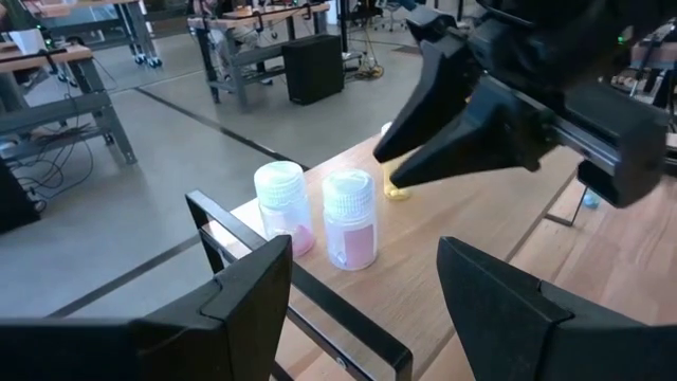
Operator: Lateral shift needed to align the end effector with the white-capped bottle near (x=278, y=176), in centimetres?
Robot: left: 5.0 centimetres
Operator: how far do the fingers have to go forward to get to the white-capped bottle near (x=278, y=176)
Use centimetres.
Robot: 11.0 centimetres
